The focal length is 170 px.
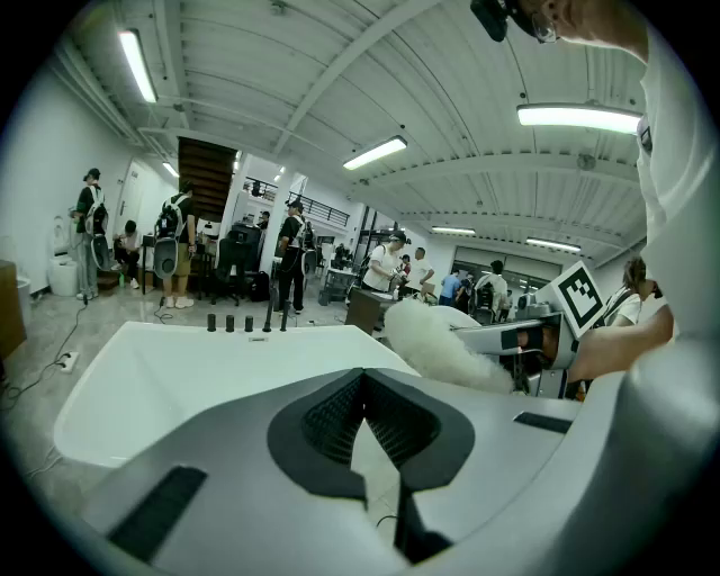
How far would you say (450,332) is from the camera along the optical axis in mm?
184

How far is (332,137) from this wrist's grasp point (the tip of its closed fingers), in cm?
306.3

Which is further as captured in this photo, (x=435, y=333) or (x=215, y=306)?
(x=215, y=306)

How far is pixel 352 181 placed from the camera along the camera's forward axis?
3548 mm

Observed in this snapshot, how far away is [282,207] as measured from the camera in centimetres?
285.4

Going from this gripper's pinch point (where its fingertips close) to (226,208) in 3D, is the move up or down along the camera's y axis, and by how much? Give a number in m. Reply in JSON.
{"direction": "up", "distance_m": 1.473}

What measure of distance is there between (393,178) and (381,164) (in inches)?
13.06

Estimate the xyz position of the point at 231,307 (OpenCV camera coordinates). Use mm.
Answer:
(-1887, 312, 2113)

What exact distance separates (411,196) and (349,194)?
56.39 inches

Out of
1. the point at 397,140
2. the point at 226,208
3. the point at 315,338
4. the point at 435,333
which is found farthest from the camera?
the point at 226,208

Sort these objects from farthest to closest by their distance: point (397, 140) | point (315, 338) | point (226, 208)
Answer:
point (226, 208) > point (397, 140) > point (315, 338)

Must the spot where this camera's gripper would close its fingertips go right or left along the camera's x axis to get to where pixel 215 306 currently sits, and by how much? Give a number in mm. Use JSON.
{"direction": "left", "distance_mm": 2062}

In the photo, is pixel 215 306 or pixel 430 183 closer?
pixel 215 306

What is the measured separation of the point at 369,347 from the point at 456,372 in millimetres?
955

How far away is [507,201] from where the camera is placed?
227.9 cm

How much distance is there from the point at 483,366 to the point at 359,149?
3.088 m

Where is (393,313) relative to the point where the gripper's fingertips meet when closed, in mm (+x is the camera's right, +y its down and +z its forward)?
(34, -18, 107)

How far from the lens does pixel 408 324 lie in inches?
7.88

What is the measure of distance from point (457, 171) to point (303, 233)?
2357 millimetres

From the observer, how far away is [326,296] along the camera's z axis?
11.539ft

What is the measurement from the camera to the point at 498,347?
149mm

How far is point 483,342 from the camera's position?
0.526 feet

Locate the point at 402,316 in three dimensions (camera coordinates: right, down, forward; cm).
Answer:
(5.2, 3.8, 20.8)

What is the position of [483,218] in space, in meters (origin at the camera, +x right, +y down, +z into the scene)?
(2.774, -1.537, 3.224)

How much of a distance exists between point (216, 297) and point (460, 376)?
308.8cm

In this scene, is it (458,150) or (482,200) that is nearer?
(458,150)

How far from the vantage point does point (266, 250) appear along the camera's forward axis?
2857 mm
